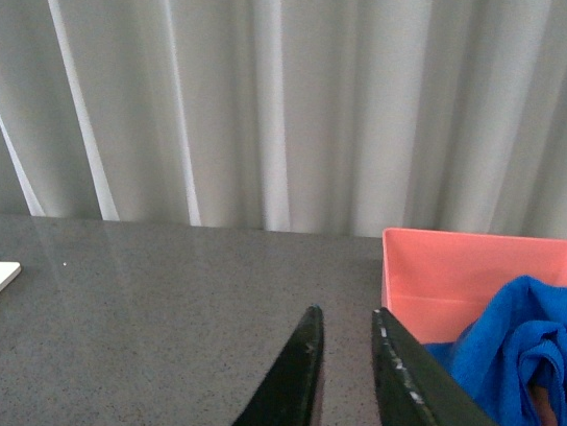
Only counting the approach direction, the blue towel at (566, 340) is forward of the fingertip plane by 21cm.
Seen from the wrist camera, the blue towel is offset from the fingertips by 24cm right.
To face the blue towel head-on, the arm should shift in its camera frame down.
